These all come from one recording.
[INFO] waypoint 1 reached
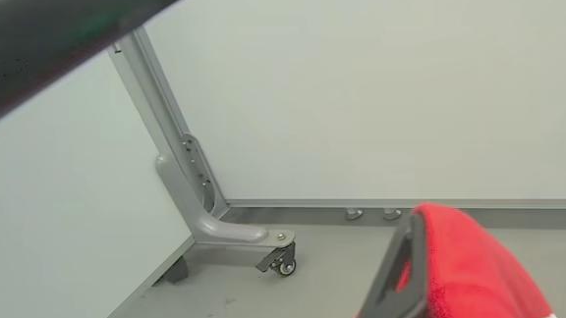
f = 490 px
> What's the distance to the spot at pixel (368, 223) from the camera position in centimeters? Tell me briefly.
Approximately 96.7cm.
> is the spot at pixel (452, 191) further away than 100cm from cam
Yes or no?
no
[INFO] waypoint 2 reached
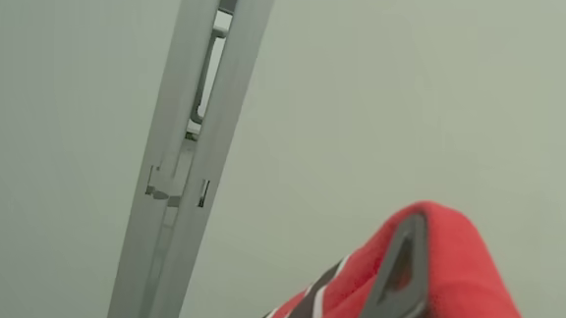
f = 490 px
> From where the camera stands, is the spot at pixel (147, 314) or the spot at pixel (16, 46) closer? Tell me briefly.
It looks like the spot at pixel (16, 46) is nearer.
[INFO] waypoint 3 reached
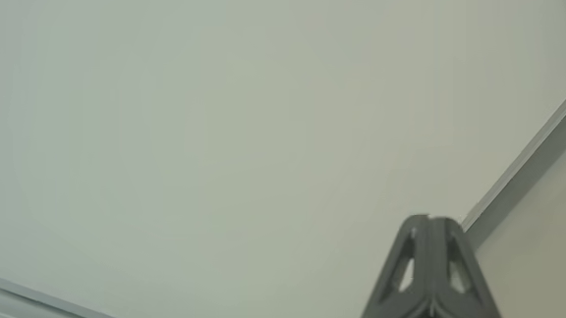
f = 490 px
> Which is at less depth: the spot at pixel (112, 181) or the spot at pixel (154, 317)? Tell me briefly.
That's the spot at pixel (112, 181).
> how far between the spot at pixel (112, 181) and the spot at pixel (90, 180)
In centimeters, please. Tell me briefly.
Straight line: 3.0cm.
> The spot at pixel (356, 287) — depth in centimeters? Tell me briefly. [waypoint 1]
Its depth is about 81.1cm.
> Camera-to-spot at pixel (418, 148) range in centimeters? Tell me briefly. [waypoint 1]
Looks like 79.7cm.
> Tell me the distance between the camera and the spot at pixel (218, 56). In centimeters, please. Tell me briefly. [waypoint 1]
Somewhere near 89.5cm.
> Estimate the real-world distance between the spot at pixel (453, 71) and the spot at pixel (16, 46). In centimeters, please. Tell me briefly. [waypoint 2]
I'd say 45.7cm.
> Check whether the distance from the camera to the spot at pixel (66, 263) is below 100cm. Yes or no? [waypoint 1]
yes
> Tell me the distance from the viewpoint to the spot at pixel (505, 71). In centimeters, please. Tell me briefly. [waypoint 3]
Its depth is about 68.8cm.
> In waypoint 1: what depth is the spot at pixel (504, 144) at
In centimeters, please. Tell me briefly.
The spot at pixel (504, 144) sits about 71.5cm away.
